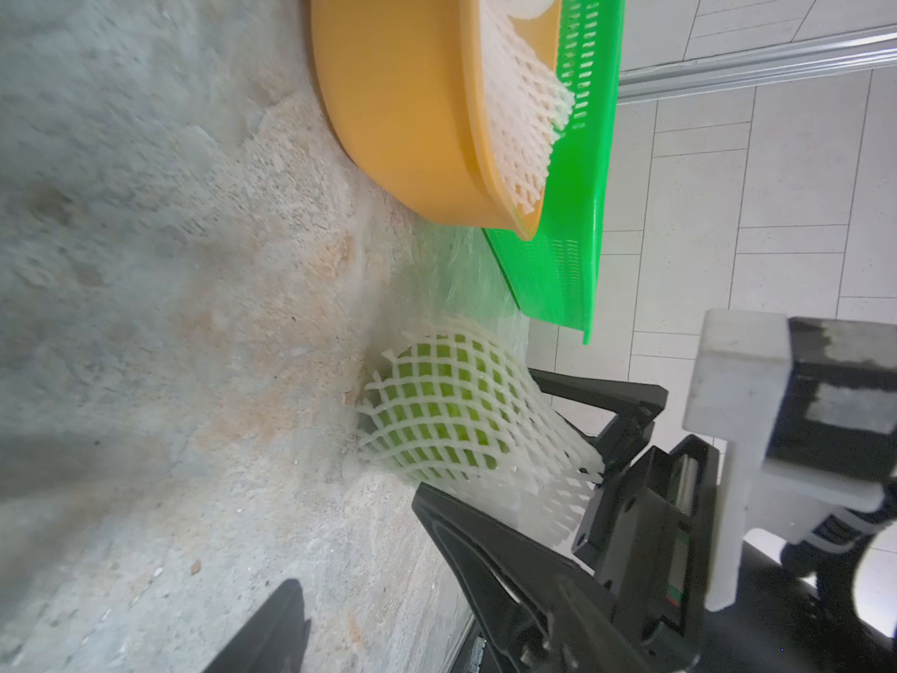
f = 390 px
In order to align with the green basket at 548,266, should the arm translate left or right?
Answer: right
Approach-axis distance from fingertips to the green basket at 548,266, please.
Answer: 29.6 centimetres
